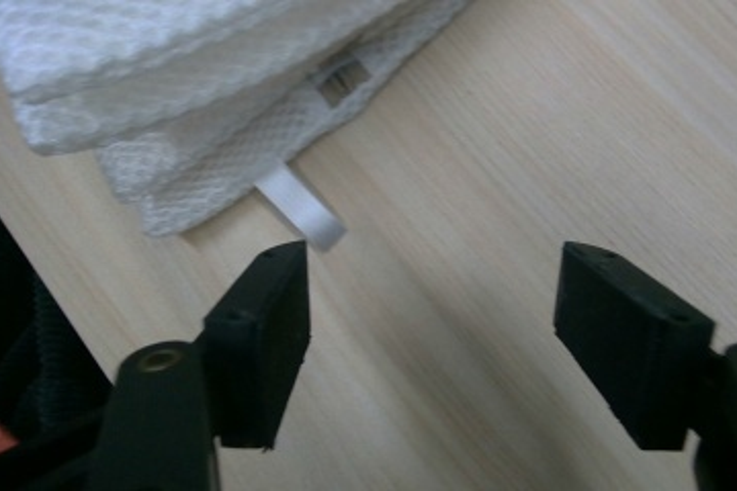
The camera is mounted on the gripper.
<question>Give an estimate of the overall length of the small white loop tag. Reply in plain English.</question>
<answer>The span of the small white loop tag along its longest direction is 32 mm.</answer>
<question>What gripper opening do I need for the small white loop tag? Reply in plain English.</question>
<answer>The span of the small white loop tag from edge to edge is 11 mm.</answer>
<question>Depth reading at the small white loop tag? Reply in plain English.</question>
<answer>The distance from the camera to the small white loop tag is 145 mm.</answer>
